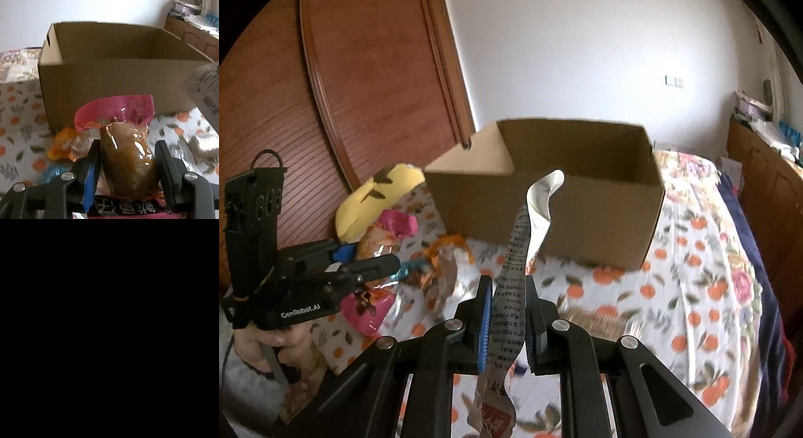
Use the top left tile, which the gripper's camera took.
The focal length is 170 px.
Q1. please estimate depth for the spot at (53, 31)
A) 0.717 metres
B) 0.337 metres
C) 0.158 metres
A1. B

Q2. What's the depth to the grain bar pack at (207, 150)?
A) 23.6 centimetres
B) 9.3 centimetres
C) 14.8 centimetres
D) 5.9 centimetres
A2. A

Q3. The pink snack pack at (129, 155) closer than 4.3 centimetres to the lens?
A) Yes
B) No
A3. B

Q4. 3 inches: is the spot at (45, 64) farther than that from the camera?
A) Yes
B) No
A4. A

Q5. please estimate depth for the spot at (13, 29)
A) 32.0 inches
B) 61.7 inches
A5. B

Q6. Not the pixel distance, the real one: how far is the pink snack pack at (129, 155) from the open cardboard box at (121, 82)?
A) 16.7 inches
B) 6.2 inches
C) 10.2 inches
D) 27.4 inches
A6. B

